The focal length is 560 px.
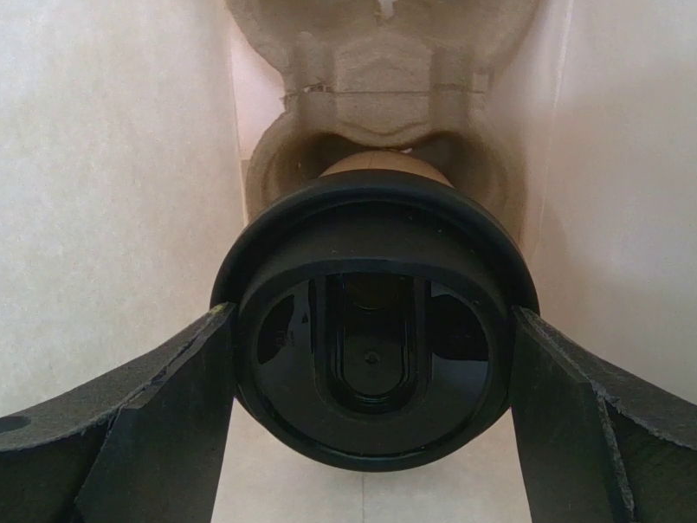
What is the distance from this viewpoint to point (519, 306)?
142 millimetres

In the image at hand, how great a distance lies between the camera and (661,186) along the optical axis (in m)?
0.205

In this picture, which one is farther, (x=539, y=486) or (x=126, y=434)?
(x=539, y=486)

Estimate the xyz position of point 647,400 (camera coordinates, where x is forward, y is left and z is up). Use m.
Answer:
(0.085, -0.047, -0.022)

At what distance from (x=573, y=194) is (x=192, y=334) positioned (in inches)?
6.63

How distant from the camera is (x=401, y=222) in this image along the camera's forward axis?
0.430ft

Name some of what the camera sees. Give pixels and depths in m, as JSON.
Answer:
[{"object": "coffee", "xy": [373, 216], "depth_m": 0.133}, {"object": "cardboard tray", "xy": [389, 67], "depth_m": 0.200}]

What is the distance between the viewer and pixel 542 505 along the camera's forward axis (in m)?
0.116

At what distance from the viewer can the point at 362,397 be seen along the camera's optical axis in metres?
0.142

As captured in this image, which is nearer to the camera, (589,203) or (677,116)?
(677,116)

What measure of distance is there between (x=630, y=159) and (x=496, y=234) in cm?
10.8

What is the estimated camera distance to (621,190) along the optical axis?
214 mm

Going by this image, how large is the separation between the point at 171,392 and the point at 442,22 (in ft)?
0.514

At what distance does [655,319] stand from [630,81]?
9.7cm

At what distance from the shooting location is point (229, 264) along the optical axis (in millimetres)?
141

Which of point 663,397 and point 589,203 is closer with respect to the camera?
point 663,397

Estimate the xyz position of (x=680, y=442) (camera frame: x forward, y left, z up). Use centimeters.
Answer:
(6.6, -4.0, -2.2)

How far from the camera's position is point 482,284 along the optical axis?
0.125m
